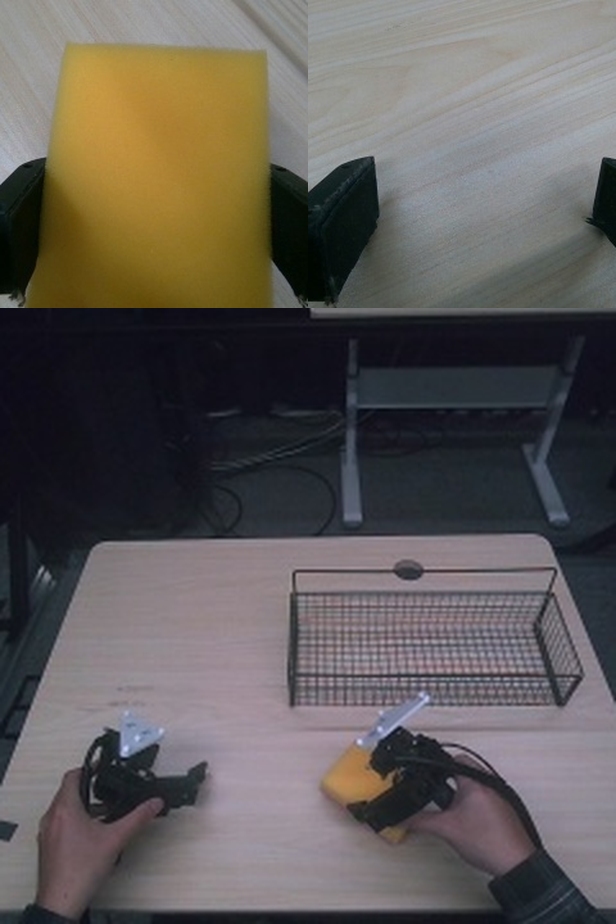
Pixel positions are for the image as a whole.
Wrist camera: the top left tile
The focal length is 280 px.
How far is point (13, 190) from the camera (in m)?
0.07
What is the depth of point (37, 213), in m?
0.08
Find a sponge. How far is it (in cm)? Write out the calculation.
Location: (158, 159)
Edges: (46, 175), (268, 175)
Span in the image = 268 − 46 = 222 px
True span ≈ 6.7 cm
Depth = focal length × true span ÷ span in the image = 280 × 6.7 ÷ 222 = 8.5 cm
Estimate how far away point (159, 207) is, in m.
0.08
